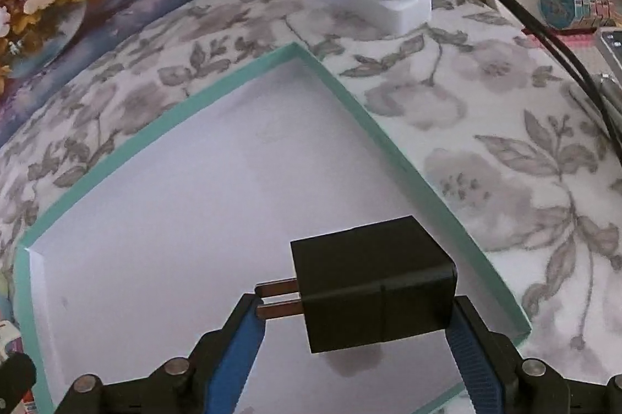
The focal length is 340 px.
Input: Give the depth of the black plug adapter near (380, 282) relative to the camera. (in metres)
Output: Estimated at 0.099 m.
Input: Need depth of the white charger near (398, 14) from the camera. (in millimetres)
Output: I'd estimate 235 mm.
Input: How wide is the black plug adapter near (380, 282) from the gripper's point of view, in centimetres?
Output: roughly 4.8 cm
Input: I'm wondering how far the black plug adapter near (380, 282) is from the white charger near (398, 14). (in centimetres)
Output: Best guess: 22.4 cm.
